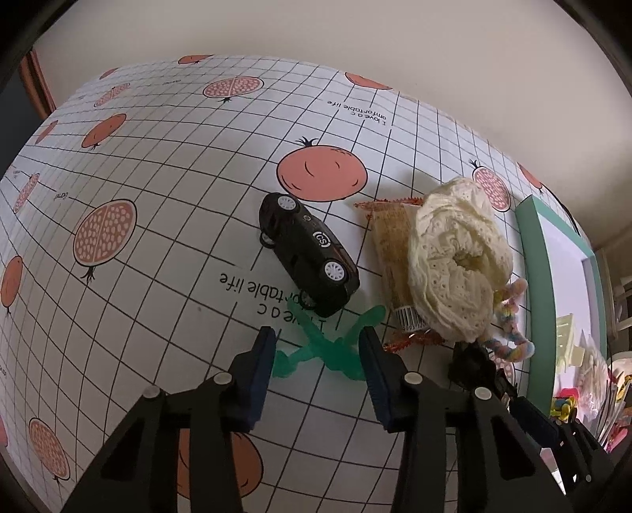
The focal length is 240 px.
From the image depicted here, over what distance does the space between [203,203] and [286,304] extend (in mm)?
92

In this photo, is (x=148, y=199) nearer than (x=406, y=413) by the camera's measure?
No

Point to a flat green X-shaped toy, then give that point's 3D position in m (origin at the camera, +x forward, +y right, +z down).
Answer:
(328, 347), at (0.130, 0.008, 0.043)

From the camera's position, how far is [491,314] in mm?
106

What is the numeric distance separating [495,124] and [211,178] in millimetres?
417

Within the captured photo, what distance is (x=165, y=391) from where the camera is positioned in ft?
0.355

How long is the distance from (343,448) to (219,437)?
0.306 feet

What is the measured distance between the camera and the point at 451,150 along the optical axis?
219mm

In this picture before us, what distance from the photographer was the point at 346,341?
13.2 centimetres

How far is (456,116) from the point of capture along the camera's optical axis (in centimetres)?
25.6

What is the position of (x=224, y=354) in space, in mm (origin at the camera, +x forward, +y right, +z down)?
(122, -50, 46)

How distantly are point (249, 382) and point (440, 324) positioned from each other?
89 millimetres

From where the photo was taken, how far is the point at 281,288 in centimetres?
13.9

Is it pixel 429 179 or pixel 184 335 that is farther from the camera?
pixel 429 179

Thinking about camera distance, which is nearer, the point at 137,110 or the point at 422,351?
the point at 422,351

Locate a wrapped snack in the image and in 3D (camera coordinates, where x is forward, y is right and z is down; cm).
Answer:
(395, 257), at (13.0, 4.5, -0.8)

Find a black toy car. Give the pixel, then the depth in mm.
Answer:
(308,253), 118 mm

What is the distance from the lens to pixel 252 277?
0.140m

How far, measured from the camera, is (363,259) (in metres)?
0.153

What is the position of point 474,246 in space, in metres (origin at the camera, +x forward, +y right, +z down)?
(0.116, 0.091, -0.014)
